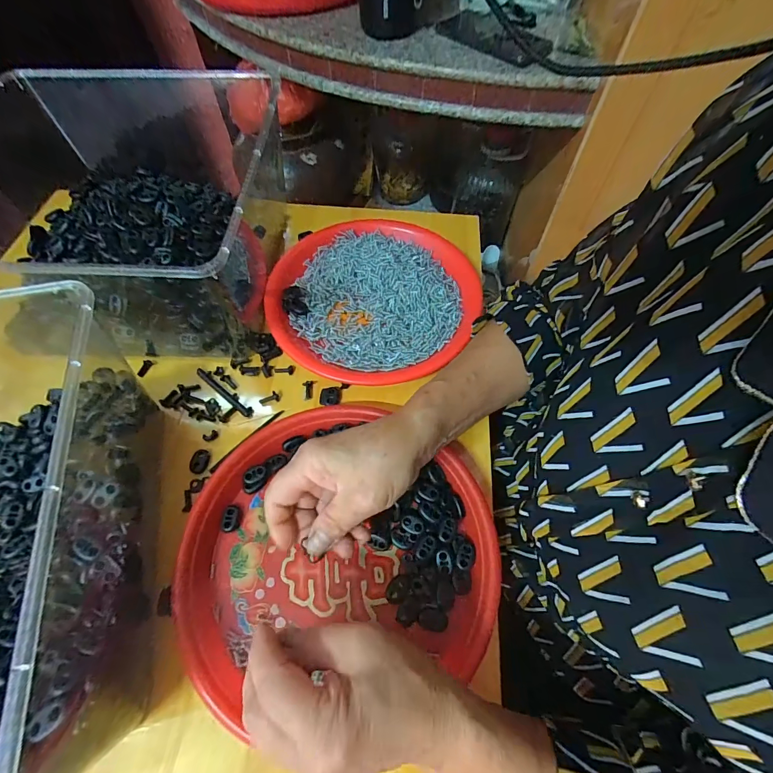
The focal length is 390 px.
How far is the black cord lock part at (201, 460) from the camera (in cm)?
34.9
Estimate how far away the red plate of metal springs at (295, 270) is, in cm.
42.5
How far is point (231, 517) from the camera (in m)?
0.322
